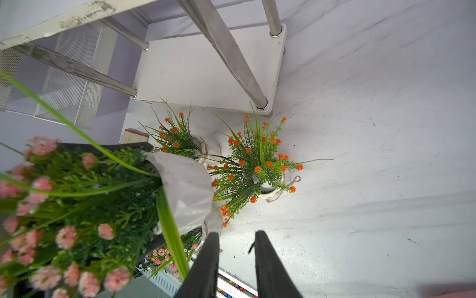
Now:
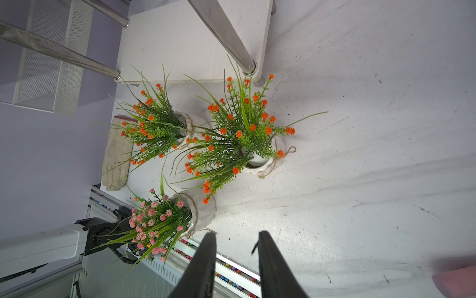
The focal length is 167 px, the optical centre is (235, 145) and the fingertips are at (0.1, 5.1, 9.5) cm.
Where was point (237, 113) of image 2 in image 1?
[252, 146]
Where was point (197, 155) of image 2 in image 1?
[217, 183]
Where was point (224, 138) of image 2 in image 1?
[239, 167]
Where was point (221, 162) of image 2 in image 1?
[236, 188]
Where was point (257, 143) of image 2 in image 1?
[271, 175]
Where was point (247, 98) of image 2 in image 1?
[264, 137]
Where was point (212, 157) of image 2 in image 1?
[230, 184]
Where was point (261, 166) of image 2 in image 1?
[270, 192]
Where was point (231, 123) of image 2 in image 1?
[248, 155]
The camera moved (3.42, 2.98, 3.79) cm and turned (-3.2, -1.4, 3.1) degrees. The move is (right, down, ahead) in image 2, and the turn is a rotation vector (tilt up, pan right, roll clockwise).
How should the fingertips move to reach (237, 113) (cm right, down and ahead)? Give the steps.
In image 1: (252, 146)
Lens distortion: small, but non-square pixels can throw off triangulation
Estimated depth ≈ 23.8 cm
Right of the camera ≈ 0.3 cm
Down from the camera ≈ -4.3 cm
From the fingertips = (right, down, depth) - fingertips = (0.3, -4.3, 23.8) - (0.1, 5.1, 9.5) = (0.2, -9.4, 14.3) cm
Between the fingers? no
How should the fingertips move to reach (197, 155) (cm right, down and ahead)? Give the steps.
In image 1: (217, 183)
Lens distortion: small
Without the rotation = (217, 183) rotated by (3.2, 1.4, -3.1) degrees = (223, 174)
Disparity in x = 223 - 197 = 26 px
Pixels from centre = 223 - 235 = -12 px
Depth = (focal length * move right - pixels from centre * move ahead) / disparity = (167 * 3.42 - (-12) * 3.79) / 26 = (571.14 - (-45.48)) / 26 = 616.62 / 26 = 23.7 cm
Right of the camera = (x - centre x) * depth / focal length = (197 - 235) * 23.7 / 167 = -5.4 cm
Down from the camera = (y - centre y) * depth / focal length = (155 - 145) * 23.7 / 167 = 1.4 cm
From the fingertips = (right, down, depth) - fingertips = (-5.4, 1.4, 23.7) - (0.1, 5.1, 9.5) = (-5.5, -3.7, 14.2) cm
Between the fingers? no
